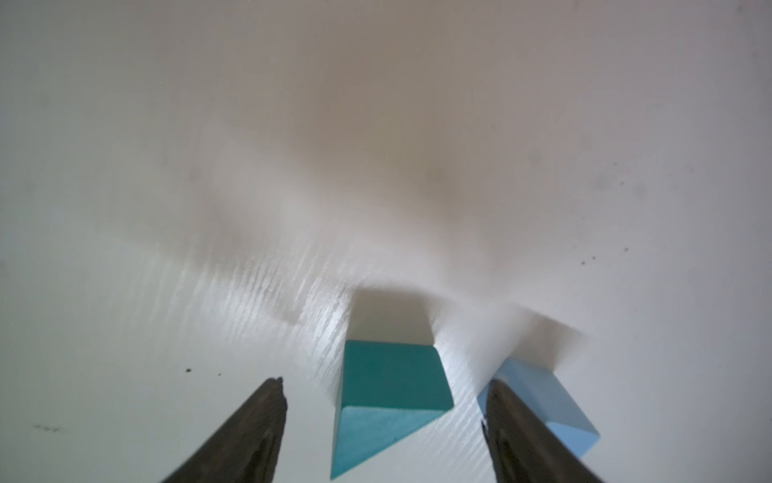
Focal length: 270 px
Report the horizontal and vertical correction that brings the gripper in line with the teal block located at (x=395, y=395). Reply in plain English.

4 mm right and 3 mm down to line up with the teal block located at (x=395, y=395).

